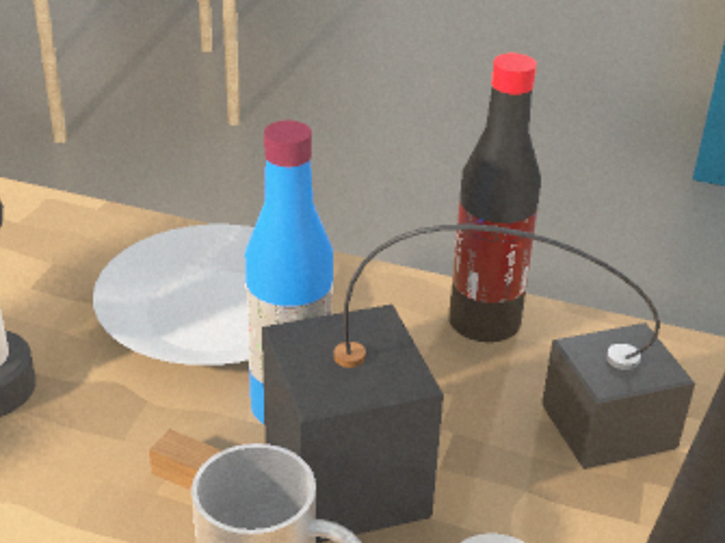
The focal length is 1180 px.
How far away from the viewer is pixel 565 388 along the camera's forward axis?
0.84 meters

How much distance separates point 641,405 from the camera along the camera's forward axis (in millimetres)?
812

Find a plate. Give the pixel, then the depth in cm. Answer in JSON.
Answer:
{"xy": [180, 295], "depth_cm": 98.2}

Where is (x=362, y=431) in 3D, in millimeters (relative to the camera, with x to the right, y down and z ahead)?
(0, 99, 723)

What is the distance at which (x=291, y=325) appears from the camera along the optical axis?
2.544ft

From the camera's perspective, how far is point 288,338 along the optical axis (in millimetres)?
764

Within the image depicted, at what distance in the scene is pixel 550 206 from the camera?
7.891ft

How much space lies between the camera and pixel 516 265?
0.91 m

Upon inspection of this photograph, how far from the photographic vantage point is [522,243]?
0.90 m

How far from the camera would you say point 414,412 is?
2.387 feet
